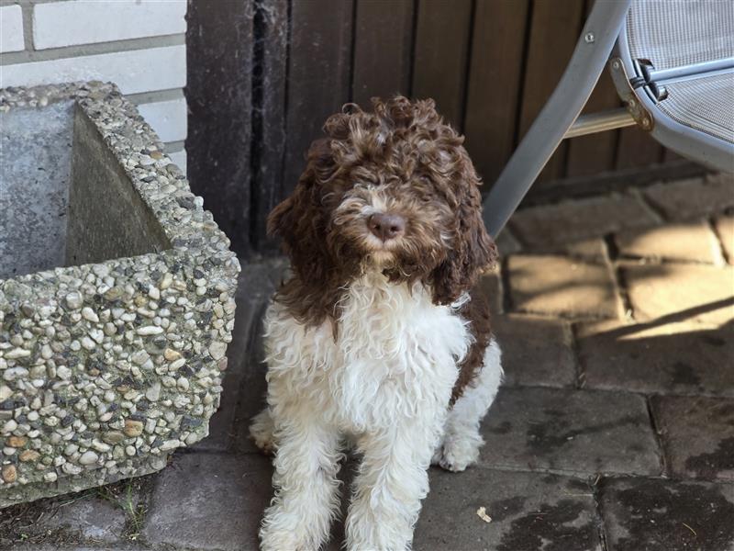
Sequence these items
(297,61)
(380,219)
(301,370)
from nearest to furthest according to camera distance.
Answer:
(380,219) → (301,370) → (297,61)

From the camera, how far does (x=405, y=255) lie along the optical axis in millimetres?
2627

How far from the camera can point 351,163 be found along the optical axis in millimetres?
2668

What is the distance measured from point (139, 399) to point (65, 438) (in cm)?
22

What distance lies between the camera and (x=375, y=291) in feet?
9.50

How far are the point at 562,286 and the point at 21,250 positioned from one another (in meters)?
2.12

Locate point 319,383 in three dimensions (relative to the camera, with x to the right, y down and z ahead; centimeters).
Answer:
(-13, 30, 306)

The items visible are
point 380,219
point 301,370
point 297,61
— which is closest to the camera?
point 380,219

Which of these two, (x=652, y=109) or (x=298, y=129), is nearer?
(x=652, y=109)

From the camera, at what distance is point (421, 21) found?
4.17m

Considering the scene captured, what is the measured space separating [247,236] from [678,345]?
173 cm

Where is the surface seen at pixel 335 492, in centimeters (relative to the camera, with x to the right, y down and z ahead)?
(-10, 65, 328)

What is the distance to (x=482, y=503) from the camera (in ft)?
11.1

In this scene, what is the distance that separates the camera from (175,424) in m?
3.00

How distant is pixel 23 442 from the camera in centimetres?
282

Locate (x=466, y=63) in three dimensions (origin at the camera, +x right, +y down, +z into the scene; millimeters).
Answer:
(402, -855, 4398)

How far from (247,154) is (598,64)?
1474 millimetres

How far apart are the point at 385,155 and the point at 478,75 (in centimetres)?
192

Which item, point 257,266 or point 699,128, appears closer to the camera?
point 699,128

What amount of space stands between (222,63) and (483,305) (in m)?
1.35

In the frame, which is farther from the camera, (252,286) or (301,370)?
(252,286)

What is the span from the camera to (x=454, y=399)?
3.29 meters

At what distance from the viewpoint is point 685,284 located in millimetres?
4469
